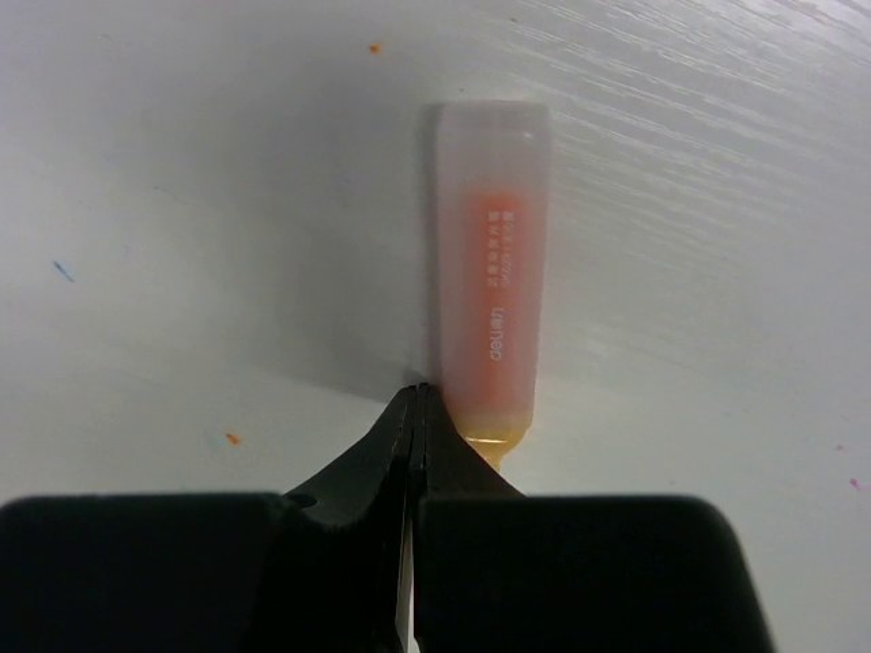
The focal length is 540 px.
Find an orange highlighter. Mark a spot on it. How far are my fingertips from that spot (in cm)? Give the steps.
Where the fingertips would meet: at (419, 400), depth ≈ 14.9 cm
Orange highlighter: at (491, 143), depth ≈ 11.6 cm
Ahead = object depth − fingertip depth = 11.6 − 14.9 = -3.3 cm
Right of the fingertips ≈ 1.7 cm
Down from the fingertips ≈ -6.0 cm
Total distance = √(ahead² + right² + down²) = √((-3.3)² + 1.7² + (-6.0)²) = 7.1 cm
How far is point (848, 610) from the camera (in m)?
0.19
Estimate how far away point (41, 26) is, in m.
0.11
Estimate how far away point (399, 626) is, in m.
0.07
